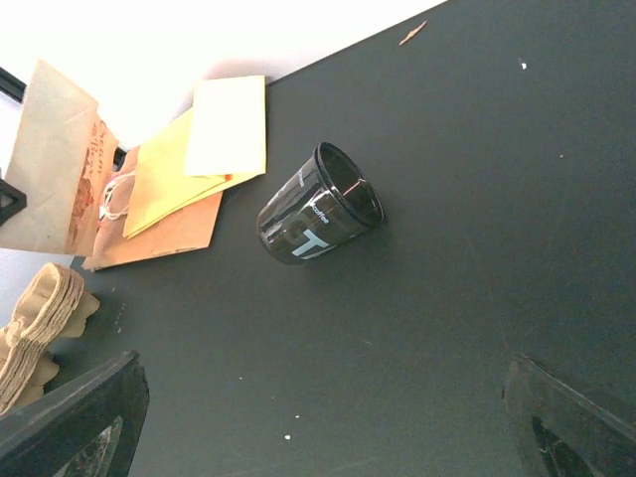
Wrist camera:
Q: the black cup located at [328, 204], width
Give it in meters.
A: 0.072 m
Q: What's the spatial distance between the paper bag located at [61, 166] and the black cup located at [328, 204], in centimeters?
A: 39.1 cm
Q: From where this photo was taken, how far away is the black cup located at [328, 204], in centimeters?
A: 31.0 cm
